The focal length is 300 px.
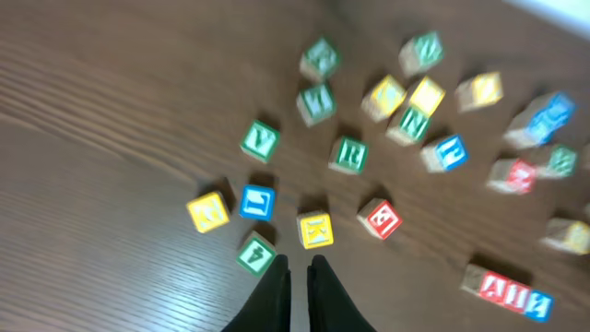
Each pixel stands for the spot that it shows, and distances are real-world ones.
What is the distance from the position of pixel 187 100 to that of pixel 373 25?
0.230 m

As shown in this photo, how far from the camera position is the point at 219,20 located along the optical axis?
32.5 centimetres

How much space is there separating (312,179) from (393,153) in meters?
0.099

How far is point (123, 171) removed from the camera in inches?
11.99

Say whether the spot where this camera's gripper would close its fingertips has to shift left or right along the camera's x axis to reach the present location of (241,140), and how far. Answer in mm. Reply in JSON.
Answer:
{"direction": "left", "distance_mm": 59}

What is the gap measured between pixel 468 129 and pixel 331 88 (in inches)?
7.00

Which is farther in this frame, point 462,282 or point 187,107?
point 462,282

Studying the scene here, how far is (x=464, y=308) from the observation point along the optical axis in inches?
13.93

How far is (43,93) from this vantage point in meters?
0.297

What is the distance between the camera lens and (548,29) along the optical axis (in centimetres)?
38.7

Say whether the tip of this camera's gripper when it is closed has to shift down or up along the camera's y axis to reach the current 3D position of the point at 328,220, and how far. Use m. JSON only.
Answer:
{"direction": "down", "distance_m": 0.022}

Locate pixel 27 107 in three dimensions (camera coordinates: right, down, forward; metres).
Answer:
(-0.268, -0.058, 0.294)

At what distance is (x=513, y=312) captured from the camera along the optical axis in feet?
1.192

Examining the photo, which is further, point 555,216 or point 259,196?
point 555,216

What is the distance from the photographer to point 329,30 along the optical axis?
1.124ft

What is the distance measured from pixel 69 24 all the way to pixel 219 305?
12.93 inches

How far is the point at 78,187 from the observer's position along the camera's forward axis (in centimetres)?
29.8

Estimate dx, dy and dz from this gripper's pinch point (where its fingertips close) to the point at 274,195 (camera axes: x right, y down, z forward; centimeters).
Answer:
(-2.2, -0.5, 20.1)

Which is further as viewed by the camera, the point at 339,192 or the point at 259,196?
the point at 339,192

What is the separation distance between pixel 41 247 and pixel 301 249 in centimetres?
25.9

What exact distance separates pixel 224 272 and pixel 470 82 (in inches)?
13.57

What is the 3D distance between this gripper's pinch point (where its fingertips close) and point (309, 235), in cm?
20.8

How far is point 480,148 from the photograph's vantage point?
1.197 ft

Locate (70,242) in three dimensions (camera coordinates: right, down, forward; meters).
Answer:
(-0.225, 0.075, 0.295)

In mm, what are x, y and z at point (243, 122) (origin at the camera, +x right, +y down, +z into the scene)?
(-58, -48, 324)
